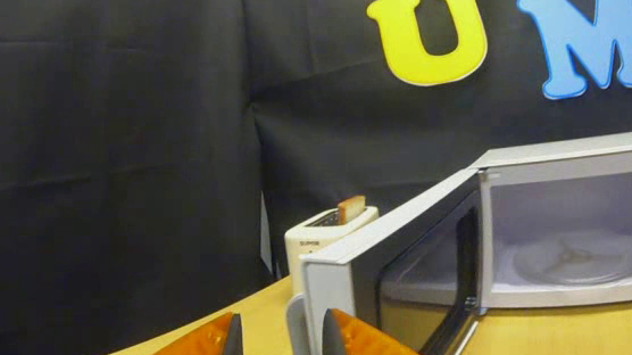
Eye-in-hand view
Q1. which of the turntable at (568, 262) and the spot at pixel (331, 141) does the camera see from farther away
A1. the spot at pixel (331, 141)

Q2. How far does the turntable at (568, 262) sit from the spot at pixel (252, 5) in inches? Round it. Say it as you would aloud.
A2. forty-eight inches

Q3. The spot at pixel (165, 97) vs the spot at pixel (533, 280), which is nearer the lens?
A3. the spot at pixel (533, 280)

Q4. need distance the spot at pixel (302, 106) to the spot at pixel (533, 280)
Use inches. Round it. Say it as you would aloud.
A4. thirty-three inches

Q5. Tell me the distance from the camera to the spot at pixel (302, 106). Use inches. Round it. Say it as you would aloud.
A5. forty-three inches

